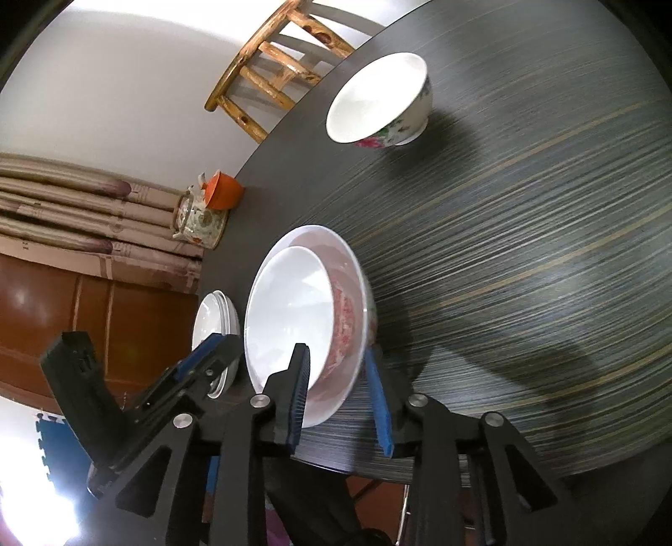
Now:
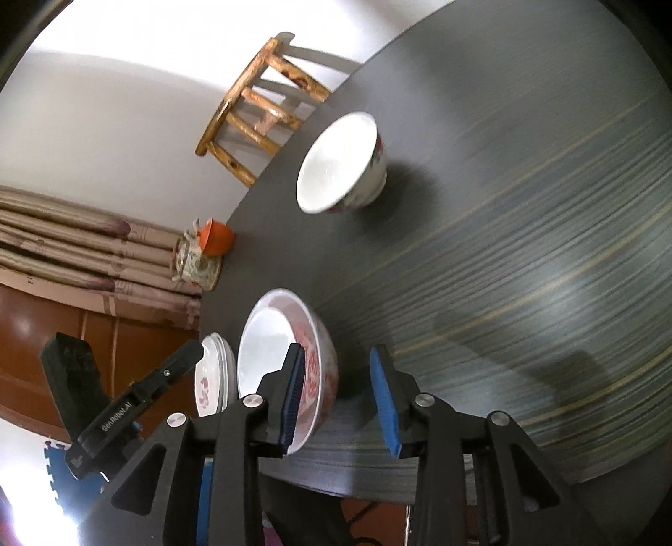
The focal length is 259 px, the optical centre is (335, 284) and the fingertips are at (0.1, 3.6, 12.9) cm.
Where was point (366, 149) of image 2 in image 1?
[414, 83]
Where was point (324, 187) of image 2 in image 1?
[360, 122]
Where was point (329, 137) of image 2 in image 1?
[364, 77]
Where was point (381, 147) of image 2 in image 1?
[429, 83]
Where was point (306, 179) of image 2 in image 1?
[337, 116]
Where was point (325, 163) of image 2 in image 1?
[359, 103]
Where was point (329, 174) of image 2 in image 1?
[364, 112]
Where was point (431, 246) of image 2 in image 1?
[464, 197]
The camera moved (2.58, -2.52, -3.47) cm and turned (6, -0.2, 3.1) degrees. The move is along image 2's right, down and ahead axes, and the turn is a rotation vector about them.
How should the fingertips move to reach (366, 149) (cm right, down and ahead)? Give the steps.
Same point in image 1: (414, 83)
Lens distortion: too large to triangulate
Depth ≈ 22.8 cm
Right of the camera ≈ 3.1 cm
Down from the camera ≈ -13.2 cm
From the fingertips = (right, down, depth) - fingertips = (3.1, -13.2, 22.8) - (0.1, 3.6, 12.9) = (3.0, -16.8, 9.9) cm
Is that point where the fingertips would close? no
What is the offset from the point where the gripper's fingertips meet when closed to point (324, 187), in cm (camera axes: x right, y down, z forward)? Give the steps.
Same point in image 1: (360, 122)
Lens distortion: too large to triangulate
Depth ≈ 25.9 cm
Right of the camera ≈ -1.1 cm
Down from the camera ≈ -10.1 cm
From the fingertips = (right, down, depth) - fingertips = (-1.1, -10.1, 25.9) - (0.1, 3.6, 12.9) = (-1.2, -13.7, 13.0) cm
Is that point where the fingertips would close? no
